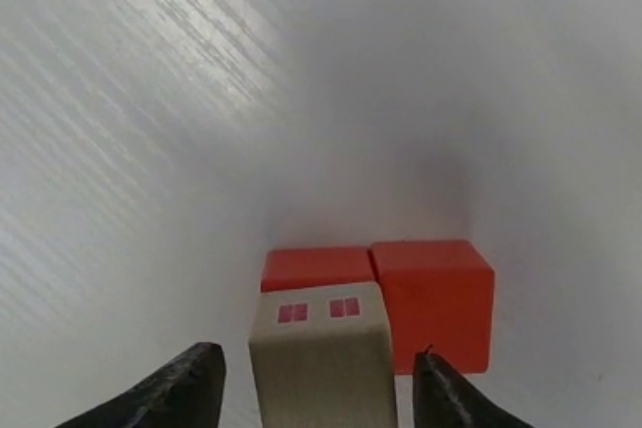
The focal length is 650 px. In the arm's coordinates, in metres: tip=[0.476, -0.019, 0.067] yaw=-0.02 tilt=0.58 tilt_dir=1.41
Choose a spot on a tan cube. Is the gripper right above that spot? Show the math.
Tan cube: pixel (319, 346)
Where the gripper would land: (313, 362)
Offset right in the picture: about 0.001 m
Offset up in the picture: about 0.008 m
Picture right, in the arm's axes = (cos(yaw), sin(yaw)) = (cos(-0.02), sin(-0.02)) = (1.000, -0.020)
Picture up, in the arm's axes = (-sin(yaw), cos(yaw)) = (0.020, 1.000)
Move = offset right * picture right + offset up * picture up = 0.001 * (1.000, -0.020) + 0.008 * (0.020, 1.000) = (0.001, 0.008) m
New position = tip + move = (0.476, -0.019) + (0.001, 0.008) = (0.477, -0.011) m
Length of the move = sqrt(0.001^2 + 0.008^2) = 0.008 m
Lined up (within 0.02 m)? 0.008 < 0.02, so yes
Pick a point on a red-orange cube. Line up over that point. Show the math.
Red-orange cube: pixel (294, 268)
Where the gripper would land: (313, 362)
Offset right in the picture: about -0.004 m
Offset up in the picture: about 0.014 m
Picture right, in the arm's axes = (cos(yaw), sin(yaw)) = (cos(-0.02), sin(-0.02)) = (1.000, -0.020)
Picture up, in the arm's axes = (-sin(yaw), cos(yaw)) = (0.020, 1.000)
Move = offset right * picture right + offset up * picture up = -0.004 * (1.000, -0.020) + 0.014 * (0.020, 1.000) = (-0.004, 0.014) m
New position = tip + move = (0.476, -0.019) + (-0.004, 0.014) = (0.472, -0.005) m
Length of the move = sqrt((-0.004)^2 + 0.014^2) = 0.015 m
Lined up to begin with (within 0.02 m)? 0.015 < 0.02, so yes
